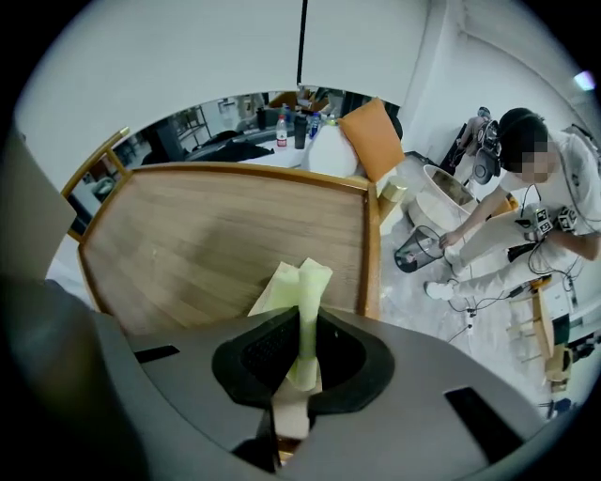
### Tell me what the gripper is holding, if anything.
A pale yellow-green, cloth-like item.

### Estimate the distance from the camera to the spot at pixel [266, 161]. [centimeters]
79.1 cm

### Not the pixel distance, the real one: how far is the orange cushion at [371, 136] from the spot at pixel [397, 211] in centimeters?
54.8 cm

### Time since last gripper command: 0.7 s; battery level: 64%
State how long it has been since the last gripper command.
It has been 0.7 s since the last gripper command.

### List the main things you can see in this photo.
There is a wooden-topped table, a gripper with a pale yellow-green cloth-like item, an orange cushion, some bottles, a mesh bin and a person in white.

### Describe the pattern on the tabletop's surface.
Light brown wood grain.

